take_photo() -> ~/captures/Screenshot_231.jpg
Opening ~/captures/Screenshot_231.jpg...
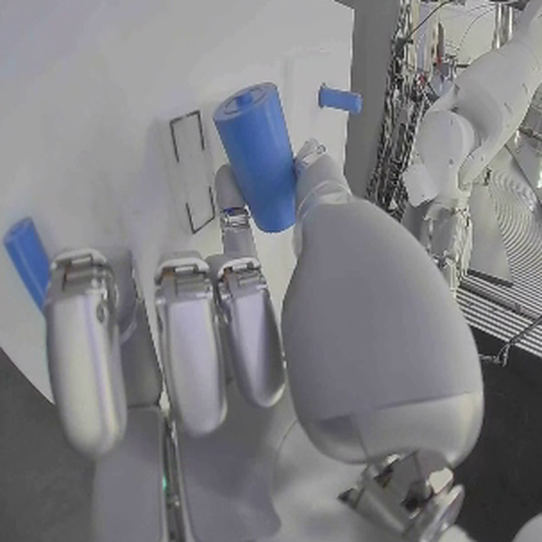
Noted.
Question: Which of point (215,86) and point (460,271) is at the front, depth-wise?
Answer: point (215,86)

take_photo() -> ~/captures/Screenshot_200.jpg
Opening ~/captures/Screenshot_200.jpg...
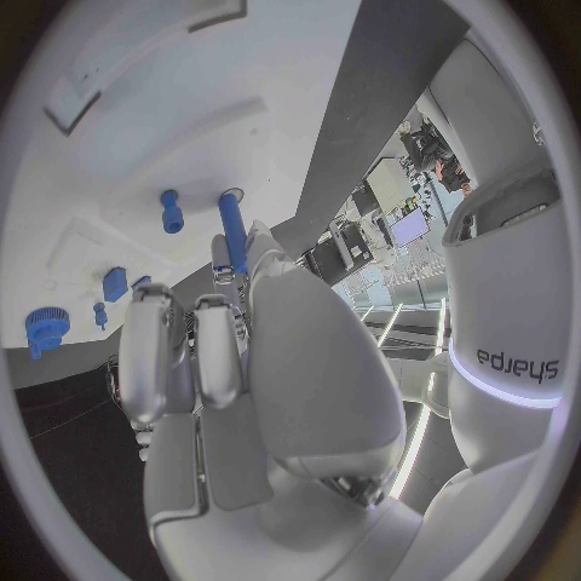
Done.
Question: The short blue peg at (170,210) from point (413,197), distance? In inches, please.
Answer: about 113.3 inches

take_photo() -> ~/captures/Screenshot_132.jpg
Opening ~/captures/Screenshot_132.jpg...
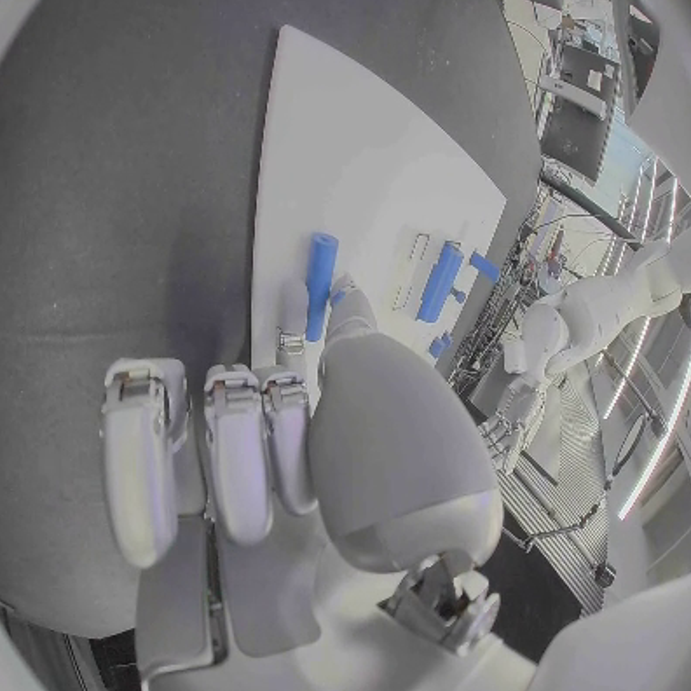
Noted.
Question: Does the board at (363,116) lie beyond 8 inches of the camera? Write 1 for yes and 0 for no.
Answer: 0

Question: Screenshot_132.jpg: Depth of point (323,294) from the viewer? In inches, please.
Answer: about 4.9 inches

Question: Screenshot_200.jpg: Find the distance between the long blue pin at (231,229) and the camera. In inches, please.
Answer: about 4.7 inches

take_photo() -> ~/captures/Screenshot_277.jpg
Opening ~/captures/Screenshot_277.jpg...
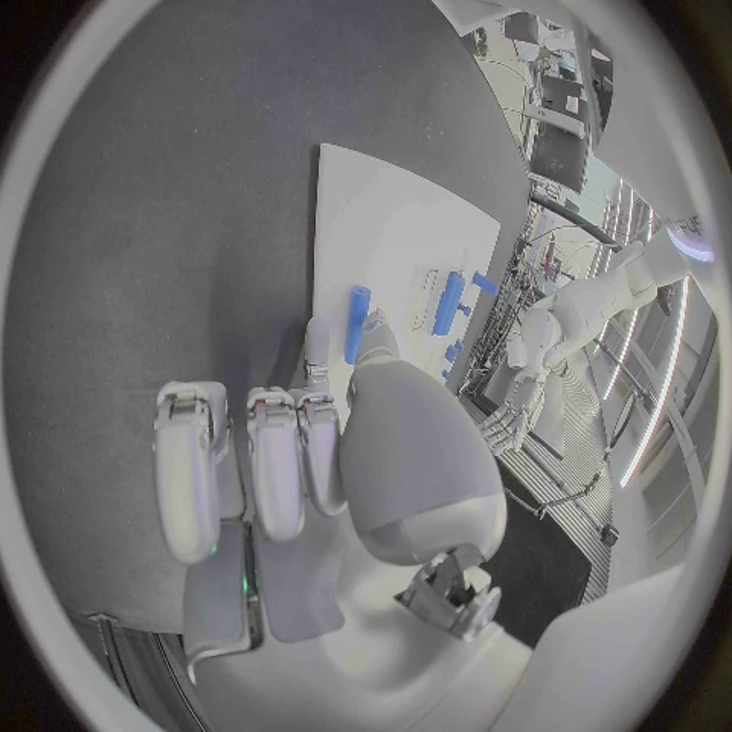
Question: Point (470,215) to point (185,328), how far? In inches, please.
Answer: about 12.2 inches

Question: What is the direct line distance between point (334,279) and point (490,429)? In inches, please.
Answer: about 18.2 inches

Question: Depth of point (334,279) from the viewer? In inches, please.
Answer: about 5.3 inches

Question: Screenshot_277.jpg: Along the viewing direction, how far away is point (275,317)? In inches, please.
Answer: about 4.8 inches

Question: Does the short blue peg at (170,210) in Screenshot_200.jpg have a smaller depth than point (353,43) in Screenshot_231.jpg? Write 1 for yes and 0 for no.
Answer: 1

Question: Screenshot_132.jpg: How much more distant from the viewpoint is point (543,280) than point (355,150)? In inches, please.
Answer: about 30.1 inches

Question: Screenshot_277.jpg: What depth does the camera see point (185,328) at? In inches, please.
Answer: about 3.3 inches

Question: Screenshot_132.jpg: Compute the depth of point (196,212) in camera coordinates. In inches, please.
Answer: about 3.1 inches

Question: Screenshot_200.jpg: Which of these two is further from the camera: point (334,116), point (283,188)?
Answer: point (283,188)

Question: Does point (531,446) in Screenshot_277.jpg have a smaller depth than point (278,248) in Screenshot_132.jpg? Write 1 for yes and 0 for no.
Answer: 0

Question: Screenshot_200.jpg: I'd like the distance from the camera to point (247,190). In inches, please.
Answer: about 5.2 inches

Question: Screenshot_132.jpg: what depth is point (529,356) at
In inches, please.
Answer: about 12.8 inches

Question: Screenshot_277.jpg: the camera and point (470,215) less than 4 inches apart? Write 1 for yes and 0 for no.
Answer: 0

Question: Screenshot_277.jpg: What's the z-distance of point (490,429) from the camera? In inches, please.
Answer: about 16.5 inches

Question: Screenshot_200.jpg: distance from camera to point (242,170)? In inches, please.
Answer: about 4.2 inches

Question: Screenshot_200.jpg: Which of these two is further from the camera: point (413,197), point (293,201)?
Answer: point (413,197)

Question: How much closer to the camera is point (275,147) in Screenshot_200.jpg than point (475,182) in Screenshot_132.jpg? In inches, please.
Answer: 4.2 inches

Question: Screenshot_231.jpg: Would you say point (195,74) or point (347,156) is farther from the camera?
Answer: point (347,156)

